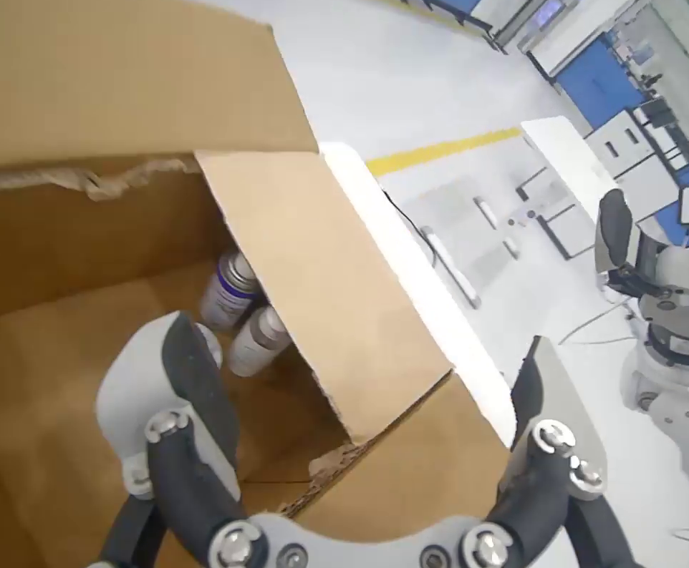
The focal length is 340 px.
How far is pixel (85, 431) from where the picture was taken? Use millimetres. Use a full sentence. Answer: Looking through the camera, pixel (85, 431) is about 264 millimetres away.
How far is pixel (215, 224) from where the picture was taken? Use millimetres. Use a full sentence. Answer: Looking through the camera, pixel (215, 224) is about 333 millimetres away.
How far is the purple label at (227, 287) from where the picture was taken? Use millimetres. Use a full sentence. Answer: Looking through the camera, the purple label at (227, 287) is about 288 millimetres away.
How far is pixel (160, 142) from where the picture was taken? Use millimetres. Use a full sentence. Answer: Looking through the camera, pixel (160, 142) is about 231 millimetres away.
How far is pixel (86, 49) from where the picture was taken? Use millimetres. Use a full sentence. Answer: Looking through the camera, pixel (86, 49) is about 215 millimetres away.
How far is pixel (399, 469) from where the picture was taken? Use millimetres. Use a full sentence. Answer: Looking through the camera, pixel (399, 469) is about 211 millimetres away.
